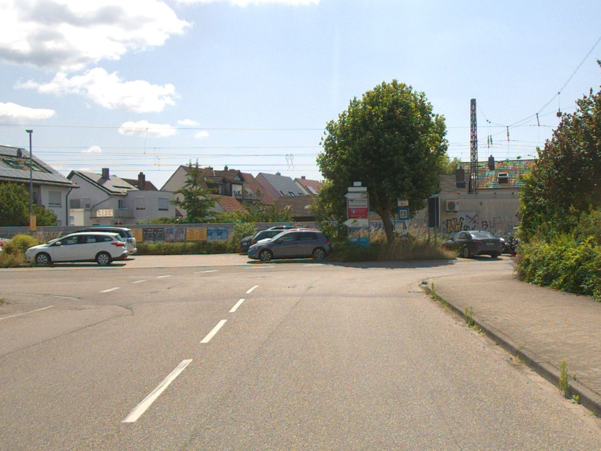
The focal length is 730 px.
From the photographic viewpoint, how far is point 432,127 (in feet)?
130

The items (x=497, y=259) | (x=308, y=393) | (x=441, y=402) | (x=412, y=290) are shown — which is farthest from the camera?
(x=497, y=259)

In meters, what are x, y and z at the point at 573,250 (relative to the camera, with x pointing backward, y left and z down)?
(-16.17, -6.21, 0.55)

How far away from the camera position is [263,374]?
26.4 ft

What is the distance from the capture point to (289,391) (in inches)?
281

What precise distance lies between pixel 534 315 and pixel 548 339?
2535mm

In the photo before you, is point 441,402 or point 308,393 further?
point 308,393

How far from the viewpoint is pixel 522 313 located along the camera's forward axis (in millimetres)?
12479

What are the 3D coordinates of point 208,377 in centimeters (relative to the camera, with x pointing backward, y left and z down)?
(-797, 99, 156)

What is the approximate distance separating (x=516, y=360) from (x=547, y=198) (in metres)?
12.7

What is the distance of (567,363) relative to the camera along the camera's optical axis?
22.5 ft

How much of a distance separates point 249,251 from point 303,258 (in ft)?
9.30

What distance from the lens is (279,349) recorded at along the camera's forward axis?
381 inches

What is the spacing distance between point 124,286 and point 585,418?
64.8 feet

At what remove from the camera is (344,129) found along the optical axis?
129ft

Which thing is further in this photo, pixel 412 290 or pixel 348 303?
pixel 412 290

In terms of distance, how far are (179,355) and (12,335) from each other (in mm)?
4689

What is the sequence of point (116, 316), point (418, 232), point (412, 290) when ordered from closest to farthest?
1. point (116, 316)
2. point (412, 290)
3. point (418, 232)

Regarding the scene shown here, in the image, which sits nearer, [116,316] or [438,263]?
[116,316]

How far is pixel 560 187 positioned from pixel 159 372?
1465 centimetres

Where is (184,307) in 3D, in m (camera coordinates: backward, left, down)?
(-16.71, 2.60, 1.76)

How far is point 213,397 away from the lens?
694cm

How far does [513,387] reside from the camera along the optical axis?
7144mm
